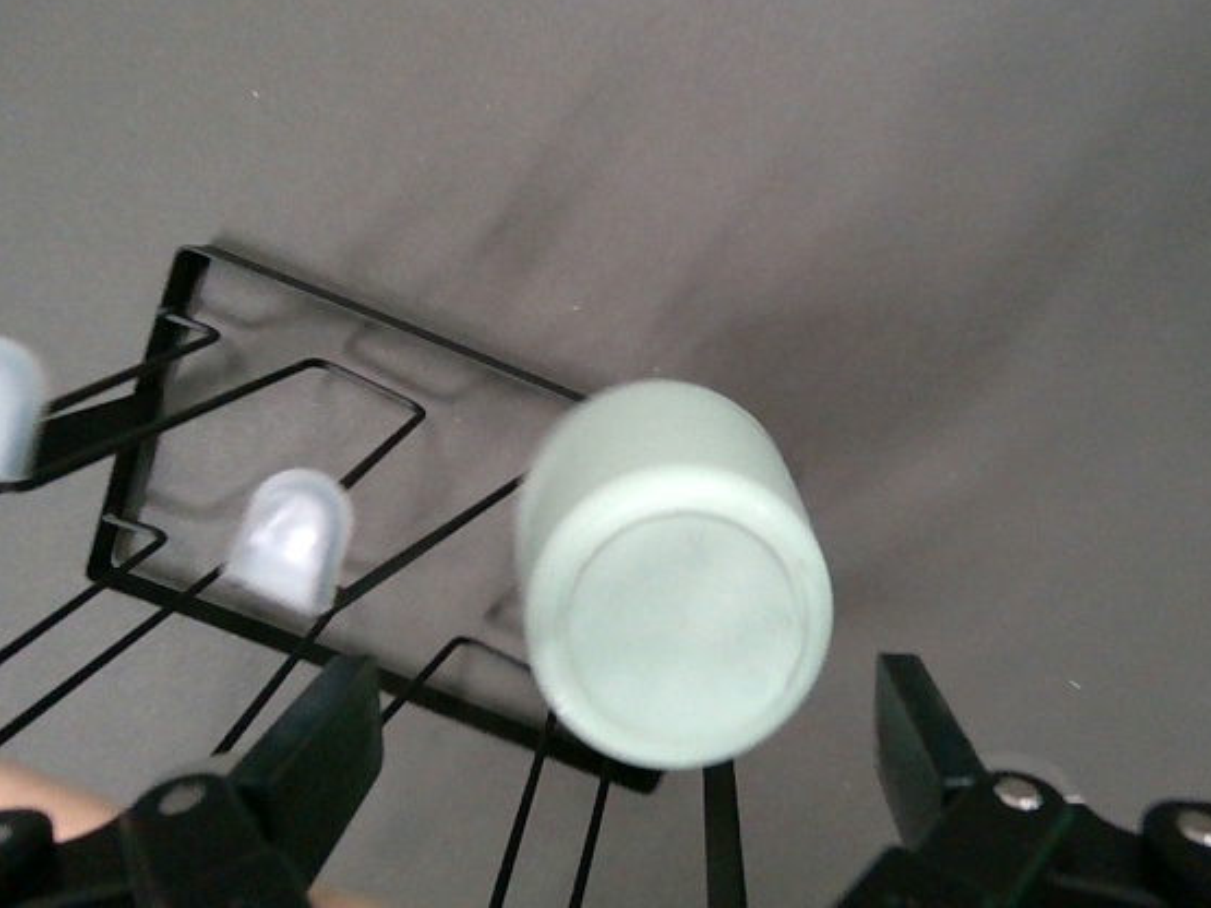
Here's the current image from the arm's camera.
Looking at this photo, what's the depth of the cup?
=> 14.8 cm or so.
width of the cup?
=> It's about 5.5 cm across.
